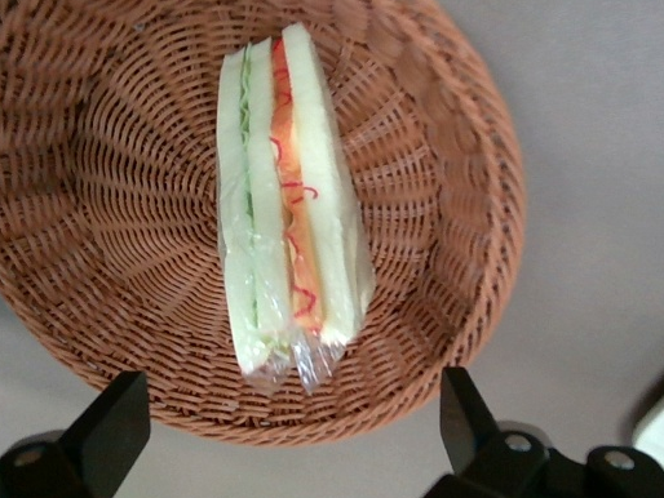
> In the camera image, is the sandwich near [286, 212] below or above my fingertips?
above
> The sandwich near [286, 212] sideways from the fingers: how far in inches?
left 0.7
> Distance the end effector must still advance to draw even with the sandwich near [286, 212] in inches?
1.8
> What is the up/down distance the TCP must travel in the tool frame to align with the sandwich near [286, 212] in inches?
up 1.8
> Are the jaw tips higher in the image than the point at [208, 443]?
yes
